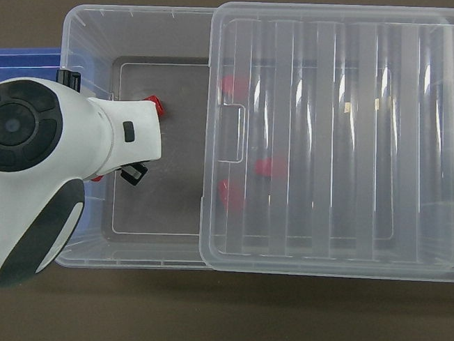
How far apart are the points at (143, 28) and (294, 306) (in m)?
0.57
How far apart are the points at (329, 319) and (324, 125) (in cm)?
35.5
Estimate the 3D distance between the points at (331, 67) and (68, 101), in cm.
42.4
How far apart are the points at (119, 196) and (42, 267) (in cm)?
43.5
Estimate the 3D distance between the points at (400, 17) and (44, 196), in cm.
55.5
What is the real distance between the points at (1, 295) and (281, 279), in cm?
48.3
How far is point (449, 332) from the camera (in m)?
0.82
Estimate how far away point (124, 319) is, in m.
0.82
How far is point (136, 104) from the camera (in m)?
0.50
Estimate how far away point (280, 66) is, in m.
0.70
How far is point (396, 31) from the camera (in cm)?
70.7
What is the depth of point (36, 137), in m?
0.34
